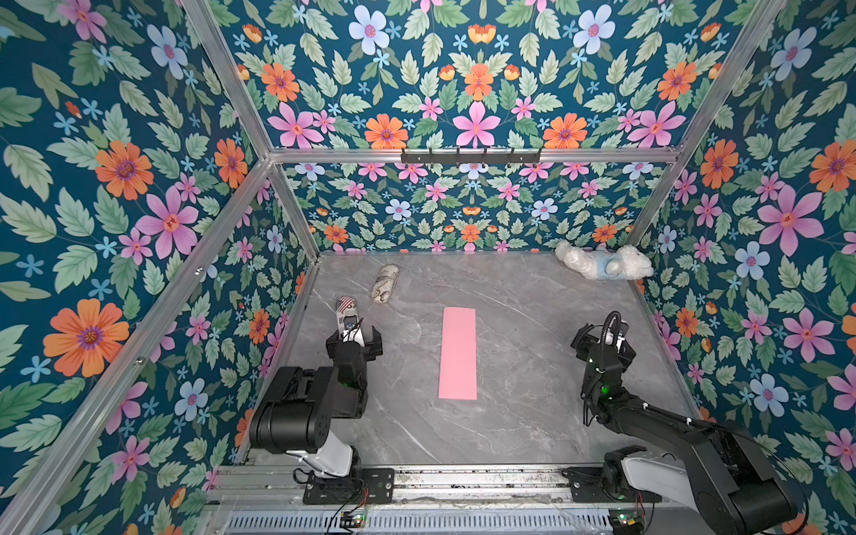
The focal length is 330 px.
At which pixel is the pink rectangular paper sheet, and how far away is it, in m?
(458, 376), 0.921 m
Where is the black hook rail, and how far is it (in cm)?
(458, 158), 94.8 cm
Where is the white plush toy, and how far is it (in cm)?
(625, 262), 107.3 cm
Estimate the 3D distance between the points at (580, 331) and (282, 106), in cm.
95.4
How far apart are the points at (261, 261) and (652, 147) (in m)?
1.187
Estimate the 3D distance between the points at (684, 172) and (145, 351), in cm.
135.5
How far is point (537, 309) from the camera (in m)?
1.077
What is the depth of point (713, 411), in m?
0.865
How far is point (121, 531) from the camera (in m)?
0.562
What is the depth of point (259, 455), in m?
0.801
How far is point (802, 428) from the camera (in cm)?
64.4
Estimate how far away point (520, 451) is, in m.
0.808
